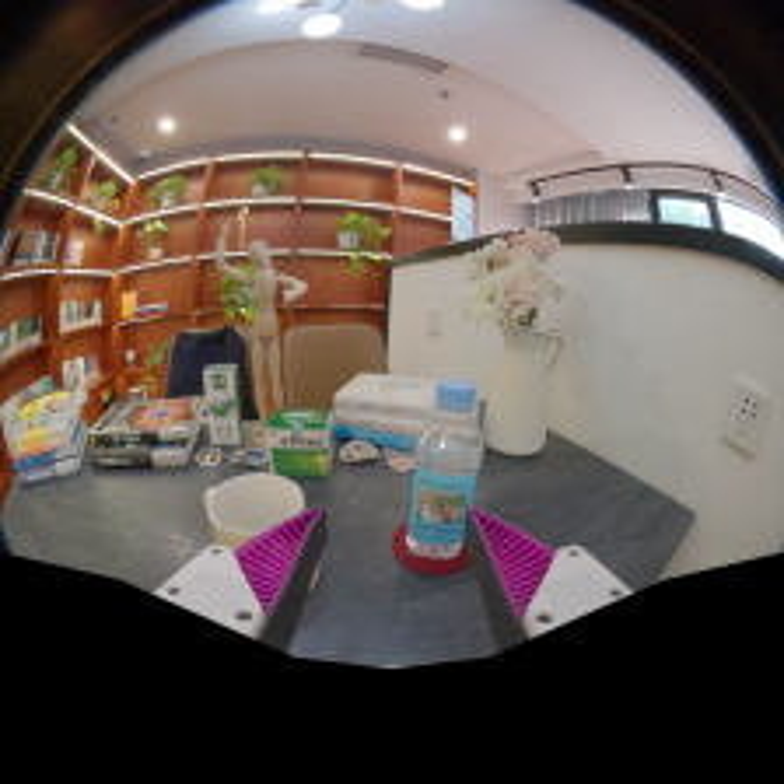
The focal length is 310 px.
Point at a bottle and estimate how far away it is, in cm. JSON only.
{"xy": [449, 449], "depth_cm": 22.9}
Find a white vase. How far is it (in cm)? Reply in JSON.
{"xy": [516, 414], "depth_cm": 46.1}
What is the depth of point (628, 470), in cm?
39.6
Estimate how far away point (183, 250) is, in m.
1.862
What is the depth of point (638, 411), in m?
0.380
